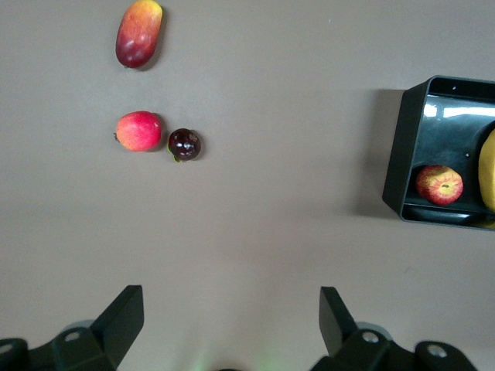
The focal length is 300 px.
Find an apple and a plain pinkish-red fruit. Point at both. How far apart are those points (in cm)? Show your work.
Apple: at (438, 183), depth ~ 53.8 cm
Plain pinkish-red fruit: at (138, 133), depth ~ 53.6 cm
Difference in the image plane ~ 55.0 cm
Depth difference = 53.8 - 53.6 = 0.2 cm
Distance = sqrt(difference in the image plane**2 + depth difference**2) = sqrt(55.0**2 + 0.2**2) = 55.0 cm
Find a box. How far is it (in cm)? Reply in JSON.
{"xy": [445, 121], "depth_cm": 57.6}
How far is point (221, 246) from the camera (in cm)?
64.7
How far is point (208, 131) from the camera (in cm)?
59.5
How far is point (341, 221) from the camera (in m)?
0.627
